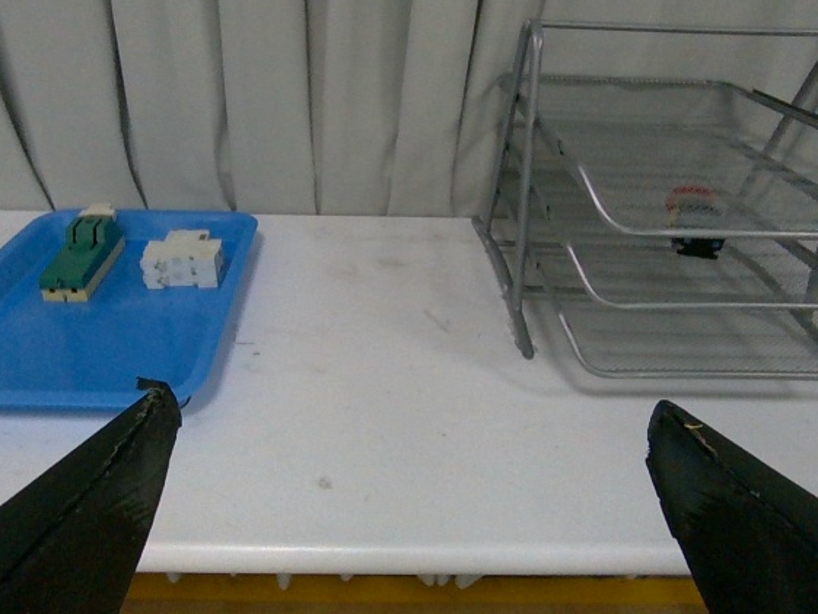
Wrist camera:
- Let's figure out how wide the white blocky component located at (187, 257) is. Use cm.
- 8.4 centimetres
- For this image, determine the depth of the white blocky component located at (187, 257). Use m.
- 0.603 metres
